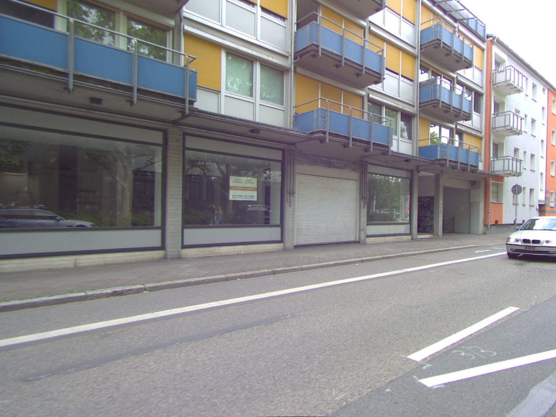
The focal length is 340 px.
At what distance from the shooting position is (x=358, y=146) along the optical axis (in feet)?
41.0

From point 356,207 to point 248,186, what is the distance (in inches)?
211

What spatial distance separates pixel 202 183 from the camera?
1661cm

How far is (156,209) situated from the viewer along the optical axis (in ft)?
31.1

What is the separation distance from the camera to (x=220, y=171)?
51.9 ft

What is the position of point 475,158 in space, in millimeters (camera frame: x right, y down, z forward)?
(10615, -2548, 17807)

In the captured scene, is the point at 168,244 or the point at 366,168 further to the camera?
the point at 366,168

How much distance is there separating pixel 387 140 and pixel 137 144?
8.74 metres

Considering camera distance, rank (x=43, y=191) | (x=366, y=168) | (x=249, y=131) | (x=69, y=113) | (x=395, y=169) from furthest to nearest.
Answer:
(x=43, y=191) → (x=395, y=169) → (x=366, y=168) → (x=249, y=131) → (x=69, y=113)

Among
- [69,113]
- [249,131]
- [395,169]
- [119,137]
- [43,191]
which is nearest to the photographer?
[69,113]

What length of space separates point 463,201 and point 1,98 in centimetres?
2341

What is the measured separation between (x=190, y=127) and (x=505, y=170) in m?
20.8

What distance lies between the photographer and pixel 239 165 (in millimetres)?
14419

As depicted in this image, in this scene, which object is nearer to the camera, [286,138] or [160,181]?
[160,181]

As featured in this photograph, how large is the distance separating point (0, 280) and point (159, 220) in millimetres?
3478

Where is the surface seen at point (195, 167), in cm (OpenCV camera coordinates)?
(-406, -195, 1728)

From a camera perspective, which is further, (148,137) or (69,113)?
(148,137)

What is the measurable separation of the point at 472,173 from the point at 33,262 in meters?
21.8

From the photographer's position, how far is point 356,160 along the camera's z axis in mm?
14067

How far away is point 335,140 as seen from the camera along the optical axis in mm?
11385

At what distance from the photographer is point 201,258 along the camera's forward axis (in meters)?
9.50

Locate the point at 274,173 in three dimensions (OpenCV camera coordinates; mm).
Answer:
(-118, -1172, 12070)

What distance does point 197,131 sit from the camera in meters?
9.89
